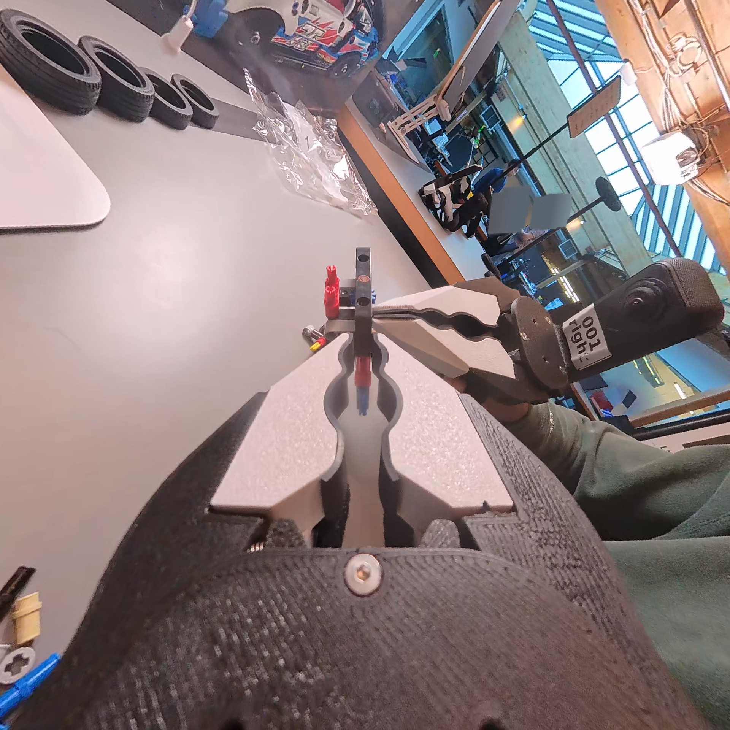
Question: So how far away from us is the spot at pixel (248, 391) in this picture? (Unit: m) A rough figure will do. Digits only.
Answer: 0.2

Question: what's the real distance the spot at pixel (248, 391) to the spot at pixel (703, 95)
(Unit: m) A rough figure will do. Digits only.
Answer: 5.9

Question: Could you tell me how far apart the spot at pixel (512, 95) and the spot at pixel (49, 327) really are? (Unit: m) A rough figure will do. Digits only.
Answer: 6.7

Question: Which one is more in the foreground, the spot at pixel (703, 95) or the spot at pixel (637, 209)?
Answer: spot at pixel (703, 95)

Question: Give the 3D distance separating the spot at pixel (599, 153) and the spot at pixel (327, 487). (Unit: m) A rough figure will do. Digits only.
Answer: 6.8

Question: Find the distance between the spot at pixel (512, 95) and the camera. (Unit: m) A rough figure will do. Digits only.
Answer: 4.8

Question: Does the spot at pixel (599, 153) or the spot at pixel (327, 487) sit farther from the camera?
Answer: spot at pixel (599, 153)

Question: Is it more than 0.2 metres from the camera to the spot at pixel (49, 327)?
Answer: nope

